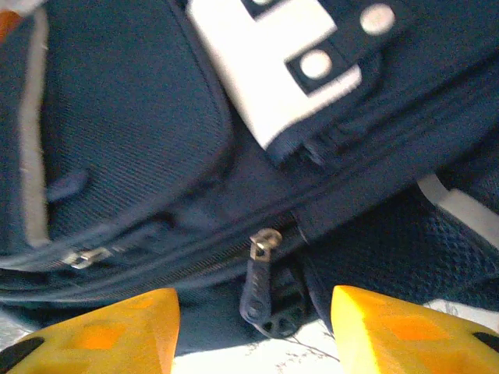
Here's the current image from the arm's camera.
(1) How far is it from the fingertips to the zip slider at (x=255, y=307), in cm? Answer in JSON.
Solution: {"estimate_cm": 5.0}
